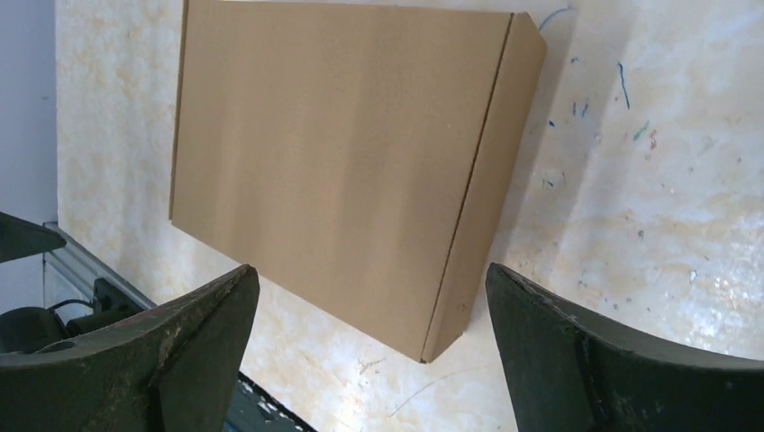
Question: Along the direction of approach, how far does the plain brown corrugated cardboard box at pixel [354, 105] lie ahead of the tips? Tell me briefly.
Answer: 110 mm ahead.

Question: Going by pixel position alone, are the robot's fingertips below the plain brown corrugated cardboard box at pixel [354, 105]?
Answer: Yes.

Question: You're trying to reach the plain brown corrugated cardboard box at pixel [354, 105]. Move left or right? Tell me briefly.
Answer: Looks like left.

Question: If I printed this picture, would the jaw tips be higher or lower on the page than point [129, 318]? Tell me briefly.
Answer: The jaw tips are higher in the picture.

